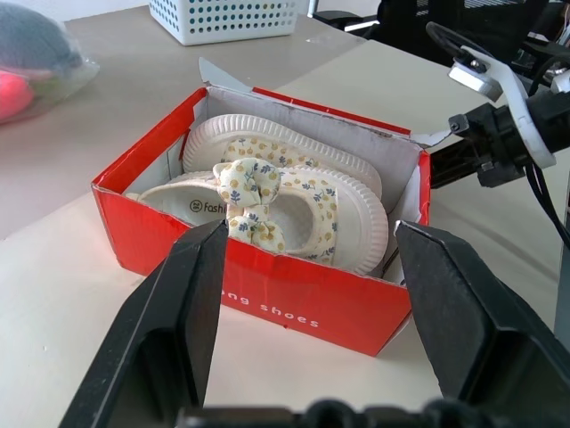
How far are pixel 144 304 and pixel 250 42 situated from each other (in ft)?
1.927

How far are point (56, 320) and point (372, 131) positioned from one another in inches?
9.41

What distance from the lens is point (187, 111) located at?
257 mm

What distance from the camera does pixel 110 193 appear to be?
180 millimetres

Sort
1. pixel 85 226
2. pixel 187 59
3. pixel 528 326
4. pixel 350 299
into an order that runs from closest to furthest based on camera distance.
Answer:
pixel 528 326 → pixel 350 299 → pixel 85 226 → pixel 187 59

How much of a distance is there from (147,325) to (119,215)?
0.149 m

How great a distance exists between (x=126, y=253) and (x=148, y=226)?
42 millimetres

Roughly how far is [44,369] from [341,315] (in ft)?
0.532

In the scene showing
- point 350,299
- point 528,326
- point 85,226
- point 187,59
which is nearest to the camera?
point 528,326

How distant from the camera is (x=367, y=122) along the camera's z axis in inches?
10.85

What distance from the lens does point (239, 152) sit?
0.237 meters

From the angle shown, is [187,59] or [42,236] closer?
[42,236]

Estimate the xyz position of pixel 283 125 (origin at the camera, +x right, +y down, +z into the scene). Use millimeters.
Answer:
(-1, -70, 273)

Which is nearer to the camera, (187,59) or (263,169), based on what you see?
(263,169)

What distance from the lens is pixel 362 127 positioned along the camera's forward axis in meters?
0.258

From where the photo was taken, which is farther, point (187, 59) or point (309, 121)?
point (187, 59)

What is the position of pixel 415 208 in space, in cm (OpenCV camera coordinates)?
(8.7, -0.5, 23.3)

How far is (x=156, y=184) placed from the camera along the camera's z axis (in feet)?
0.769

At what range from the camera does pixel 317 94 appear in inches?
18.44

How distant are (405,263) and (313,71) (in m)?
0.481

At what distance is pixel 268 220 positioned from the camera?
0.612 feet

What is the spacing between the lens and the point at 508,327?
0.061m

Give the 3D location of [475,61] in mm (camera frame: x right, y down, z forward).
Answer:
(142, -114, 259)
